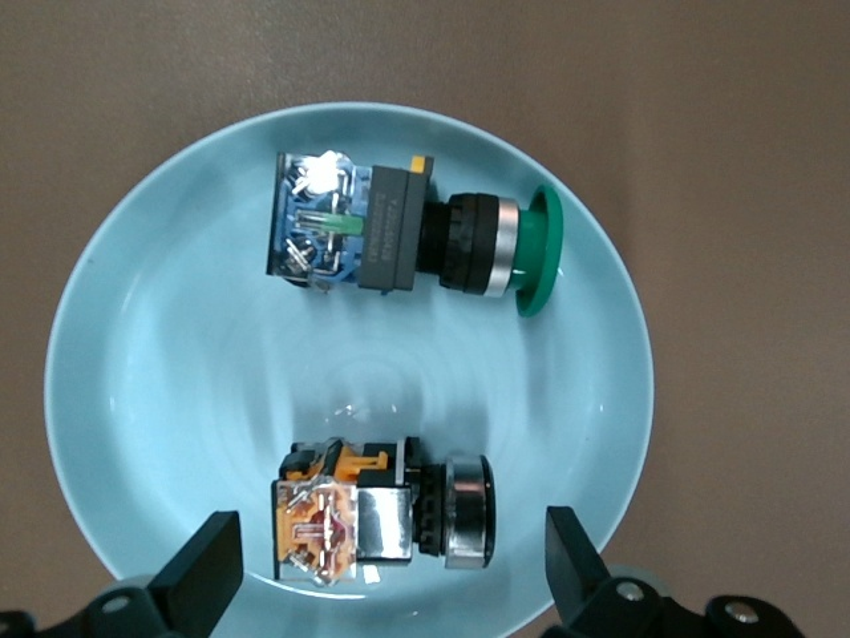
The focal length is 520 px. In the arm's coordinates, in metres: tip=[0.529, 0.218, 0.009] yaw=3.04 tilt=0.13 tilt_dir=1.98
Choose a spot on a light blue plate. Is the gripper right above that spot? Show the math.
Light blue plate: at (134, 266)
Spot straight below the gripper: (396, 519)
Offset right in the image ≈ -0.077 m
Offset up in the image ≈ 0.082 m
Image right, in the arm's axes = (cos(yaw), sin(yaw)) = (cos(3.04), sin(3.04)) = (-0.995, 0.101)
Image up, in the arm's axes = (-sin(yaw), cos(yaw)) = (-0.101, -0.995)
Move = offset right × image right + offset up × image up = -0.077 × (-0.995, 0.101) + 0.082 × (-0.101, -0.995) = (0.068, -0.089) m
New position = tip + move = (0.529, 0.218) + (0.068, -0.089) = (0.597, 0.129) m
Length of the move = √(0.068² + (-0.089)²) = 0.112 m
Lined up (within 0.02 m)? 0.112 ≥ 0.02, so no
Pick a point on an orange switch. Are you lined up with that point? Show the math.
Orange switch: at (385, 512)
Spot straight below the gripper: (396, 519)
Offset right in the image ≈ -0.003 m
Offset up in the image ≈ 0.008 m
Image right, in the arm's axes = (cos(yaw), sin(yaw)) = (cos(3.04), sin(3.04)) = (-0.995, 0.101)
Image up, in the arm's axes = (-sin(yaw), cos(yaw)) = (-0.101, -0.995)
Move = offset right × image right + offset up × image up = -0.003 × (-0.995, 0.101) + 0.008 × (-0.101, -0.995) = (0.002, -0.008) m
New position = tip + move = (0.529, 0.218) + (0.002, -0.008) = (0.531, 0.210) m
Length of the move = √(0.002² + (-0.008)²) = 0.008 m
Lined up (within 0.02 m)? 0.008 < 0.02, so yes
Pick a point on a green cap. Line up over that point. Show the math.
Green cap: at (539, 250)
Spot straight below the gripper: (396, 519)
Offset right in the image ≈ 0.043 m
Offset up in the image ≈ 0.085 m
Image right, in the arm's axes = (cos(yaw), sin(yaw)) = (cos(3.04), sin(3.04)) = (-0.995, 0.101)
Image up, in the arm's axes = (-sin(yaw), cos(yaw)) = (-0.101, -0.995)
Move = offset right × image right + offset up × image up = 0.043 × (-0.995, 0.101) + 0.085 × (-0.101, -0.995) = (-0.051, -0.080) m
New position = tip + move = (0.529, 0.218) + (-0.051, -0.080) = (0.478, 0.138) m
Length of the move = √((-0.051)² + (-0.080)²) = 0.095 m
Lined up to begin with (within 0.02 m)? 0.095 ≥ 0.02, so no
